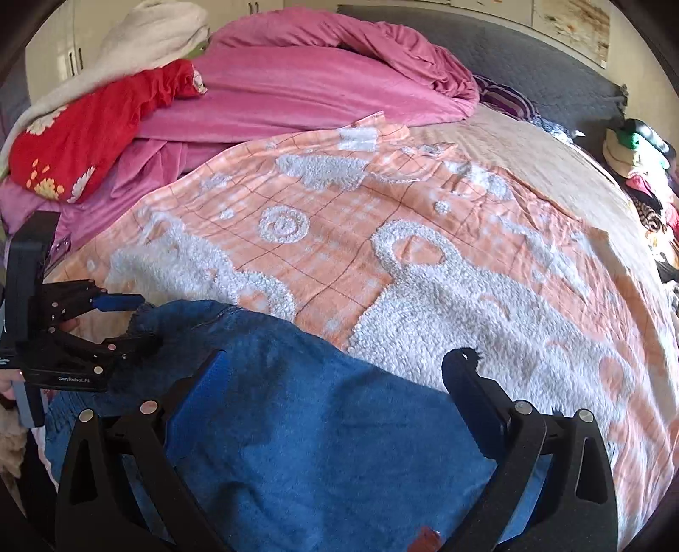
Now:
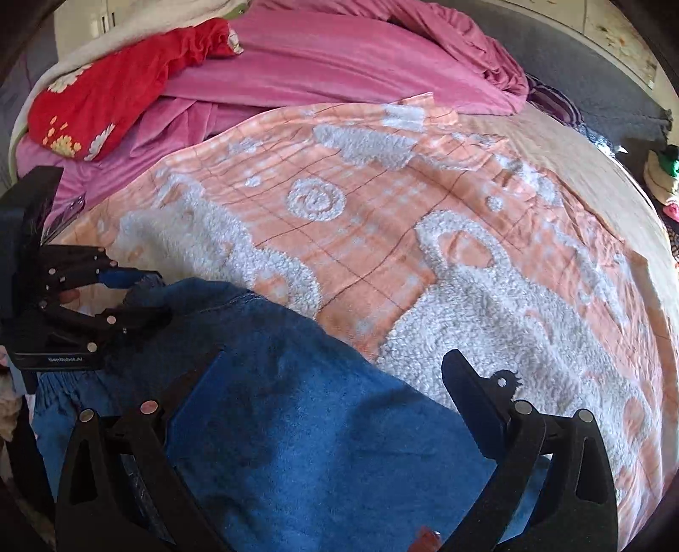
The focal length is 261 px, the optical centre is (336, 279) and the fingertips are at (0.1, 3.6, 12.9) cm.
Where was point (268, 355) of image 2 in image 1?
[257, 352]
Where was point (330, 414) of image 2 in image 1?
[314, 397]
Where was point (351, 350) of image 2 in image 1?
[325, 343]
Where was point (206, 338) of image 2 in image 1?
[199, 348]
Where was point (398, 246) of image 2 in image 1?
[357, 256]
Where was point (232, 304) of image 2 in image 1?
[220, 317]
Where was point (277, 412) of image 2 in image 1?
[269, 397]
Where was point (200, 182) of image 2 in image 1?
[180, 218]
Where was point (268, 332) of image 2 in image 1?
[255, 334]
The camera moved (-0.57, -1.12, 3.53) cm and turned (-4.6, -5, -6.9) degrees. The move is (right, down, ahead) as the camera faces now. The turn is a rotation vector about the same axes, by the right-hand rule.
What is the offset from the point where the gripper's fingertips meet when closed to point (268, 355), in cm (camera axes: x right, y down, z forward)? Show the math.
In image 1: (257, 352)
Lens distortion: small
With the camera's turn undone = (257, 352) rotated by (4.6, 5, 6.9) degrees = (276, 320)
Disparity in y = 320 − 355 = -35 px
Pixels from centre = 320 − 279 = 41 px
Depth = (focal length × move down − pixels from centre × move ahead) / disparity = (261 × (-1.12) − 41 × 3.53) / (-35) = (-292.32 − 144.73) / (-35) = -437.05 / (-35) = 12.5 cm
Right of the camera ≈ -3.5 cm
Down from the camera ≈ 3.8 cm
Offset = (right, down, depth) − fingertips = (-3.5, 3.8, 12.5) − (0.1, 3.6, 12.9) = (-3.6, 0.2, -0.4) cm
Between the fingers? maybe
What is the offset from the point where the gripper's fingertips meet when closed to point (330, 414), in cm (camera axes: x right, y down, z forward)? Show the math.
In image 1: (314, 397)
Lens distortion: too large to triangulate
Depth ≈ 12.0 cm
Right of the camera ≈ -0.3 cm
Down from the camera ≈ 6.9 cm
Offset = (right, down, depth) − fingertips = (-0.3, 6.9, 12.0) − (0.1, 3.6, 12.9) = (-0.4, 3.3, -0.9) cm
Between the fingers? no
